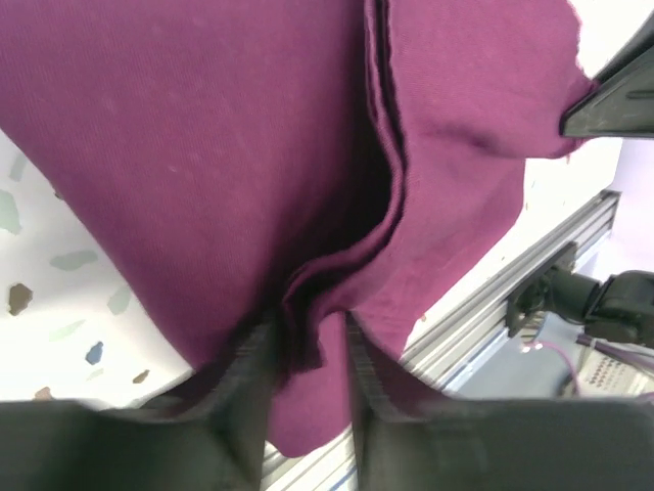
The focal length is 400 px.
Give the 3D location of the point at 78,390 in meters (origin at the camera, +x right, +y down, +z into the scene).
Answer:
(-0.116, 0.064, 0.179)

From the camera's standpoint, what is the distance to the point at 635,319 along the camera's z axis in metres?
0.454

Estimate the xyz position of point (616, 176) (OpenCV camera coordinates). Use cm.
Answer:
(50.5, -12.9, 70.2)

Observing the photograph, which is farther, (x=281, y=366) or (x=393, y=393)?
(x=281, y=366)

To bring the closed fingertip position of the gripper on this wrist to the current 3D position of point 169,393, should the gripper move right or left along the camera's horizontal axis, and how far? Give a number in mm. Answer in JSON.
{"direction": "left", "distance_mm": 24}

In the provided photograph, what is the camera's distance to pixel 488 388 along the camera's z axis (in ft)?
1.803

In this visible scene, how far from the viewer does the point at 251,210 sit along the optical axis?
125 mm

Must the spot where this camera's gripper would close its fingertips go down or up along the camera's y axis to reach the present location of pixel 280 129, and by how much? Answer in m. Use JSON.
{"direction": "up", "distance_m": 0.064}

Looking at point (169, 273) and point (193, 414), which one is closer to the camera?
point (193, 414)

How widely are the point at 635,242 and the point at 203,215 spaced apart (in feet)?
2.775

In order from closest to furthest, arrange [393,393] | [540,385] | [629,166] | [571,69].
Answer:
[393,393], [571,69], [629,166], [540,385]

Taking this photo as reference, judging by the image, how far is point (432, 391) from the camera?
0.252 ft

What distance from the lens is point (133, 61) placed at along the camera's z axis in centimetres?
10.4

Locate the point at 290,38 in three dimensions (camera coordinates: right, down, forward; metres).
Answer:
(-0.014, -0.071, 0.134)

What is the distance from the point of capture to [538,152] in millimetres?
235

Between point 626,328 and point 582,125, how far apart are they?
33.5 cm

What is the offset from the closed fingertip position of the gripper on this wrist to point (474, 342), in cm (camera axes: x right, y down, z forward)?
(17.6, 8.7, 32.4)

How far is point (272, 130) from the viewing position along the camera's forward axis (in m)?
0.129

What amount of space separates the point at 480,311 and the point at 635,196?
1.515 ft

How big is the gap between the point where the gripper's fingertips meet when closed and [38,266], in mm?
109

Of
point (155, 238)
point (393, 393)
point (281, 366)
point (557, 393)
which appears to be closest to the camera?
point (393, 393)

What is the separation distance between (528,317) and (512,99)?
429 millimetres

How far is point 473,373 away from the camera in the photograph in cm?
49.4

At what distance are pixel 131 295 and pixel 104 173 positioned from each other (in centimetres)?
9.6

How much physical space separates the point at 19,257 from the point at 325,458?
0.901 ft

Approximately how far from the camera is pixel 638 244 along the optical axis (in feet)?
2.359

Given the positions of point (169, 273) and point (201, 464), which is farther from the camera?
point (169, 273)
